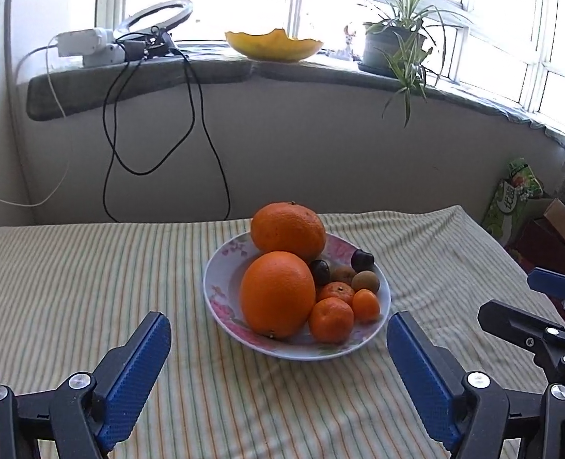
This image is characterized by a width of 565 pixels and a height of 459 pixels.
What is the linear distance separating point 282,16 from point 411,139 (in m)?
0.86

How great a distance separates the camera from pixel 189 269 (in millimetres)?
336

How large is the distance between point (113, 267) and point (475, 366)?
0.40 m

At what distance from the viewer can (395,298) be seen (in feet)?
1.08

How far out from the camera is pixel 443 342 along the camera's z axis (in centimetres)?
27.5

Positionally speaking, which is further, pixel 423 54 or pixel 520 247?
pixel 520 247

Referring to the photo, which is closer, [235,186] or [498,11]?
[235,186]

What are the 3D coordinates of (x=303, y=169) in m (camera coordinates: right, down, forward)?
(0.042, -0.118, 0.617)

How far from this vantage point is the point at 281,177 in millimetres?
619

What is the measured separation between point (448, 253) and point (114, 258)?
1.434 ft

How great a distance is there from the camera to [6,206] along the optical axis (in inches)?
16.20

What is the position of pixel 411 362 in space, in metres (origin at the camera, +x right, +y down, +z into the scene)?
(0.042, 0.044, 0.092)

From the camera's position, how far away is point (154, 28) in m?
0.56

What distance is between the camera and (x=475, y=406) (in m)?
0.06

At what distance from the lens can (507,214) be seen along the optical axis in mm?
740

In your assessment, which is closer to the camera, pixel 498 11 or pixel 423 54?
pixel 423 54

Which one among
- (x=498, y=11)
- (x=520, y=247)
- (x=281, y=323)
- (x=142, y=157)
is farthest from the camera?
(x=498, y=11)

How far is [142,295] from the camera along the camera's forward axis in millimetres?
296

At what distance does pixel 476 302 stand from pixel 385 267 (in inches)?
5.03

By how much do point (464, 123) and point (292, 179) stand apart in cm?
43.8

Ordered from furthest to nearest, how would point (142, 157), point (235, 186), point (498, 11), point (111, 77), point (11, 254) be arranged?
point (498, 11) > point (235, 186) > point (142, 157) > point (111, 77) > point (11, 254)

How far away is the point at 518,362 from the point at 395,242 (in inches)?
9.05

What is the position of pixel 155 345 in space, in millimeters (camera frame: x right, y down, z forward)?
(-44, 40, 99)
